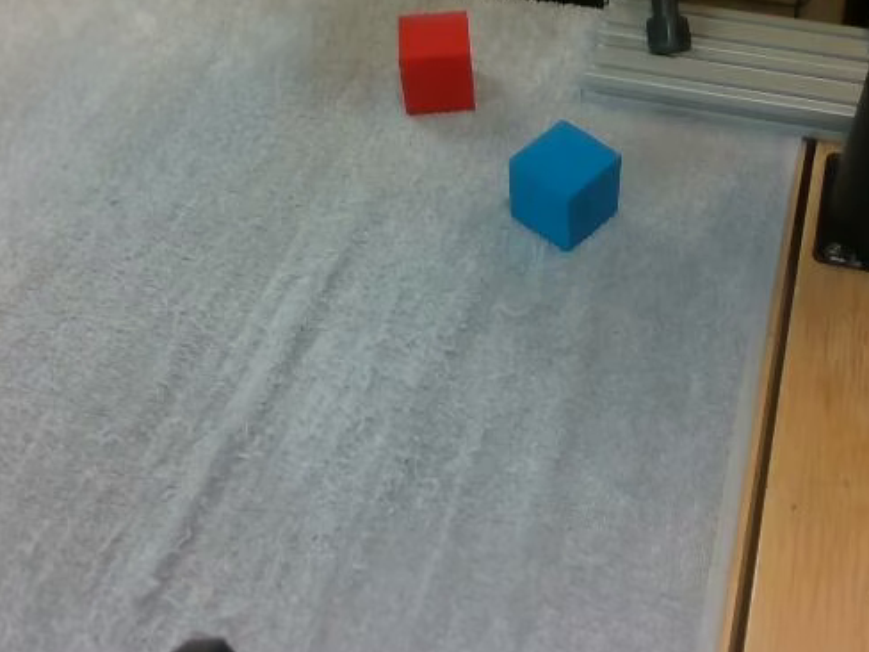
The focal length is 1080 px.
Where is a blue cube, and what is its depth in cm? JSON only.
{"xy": [565, 175], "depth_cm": 50.2}
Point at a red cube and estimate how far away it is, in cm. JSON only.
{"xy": [435, 56], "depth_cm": 55.6}
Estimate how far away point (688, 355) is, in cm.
46.7
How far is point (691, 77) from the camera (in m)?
0.57
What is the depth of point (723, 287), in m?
0.49
